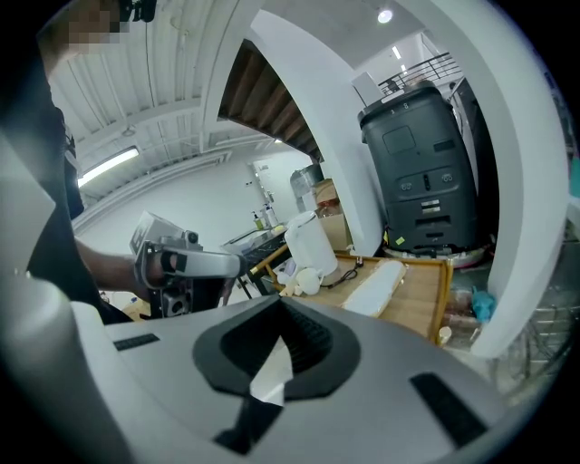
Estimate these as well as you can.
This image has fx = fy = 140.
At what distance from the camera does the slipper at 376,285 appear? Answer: about 1.1 ft
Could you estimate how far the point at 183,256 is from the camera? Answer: about 0.4 ft
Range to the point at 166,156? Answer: about 6.7 ft
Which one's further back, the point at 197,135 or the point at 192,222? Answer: the point at 192,222
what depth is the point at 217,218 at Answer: about 9.7 ft
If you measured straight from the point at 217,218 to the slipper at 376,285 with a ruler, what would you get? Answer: about 10.5 ft
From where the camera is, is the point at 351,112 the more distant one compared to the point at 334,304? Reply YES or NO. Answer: YES
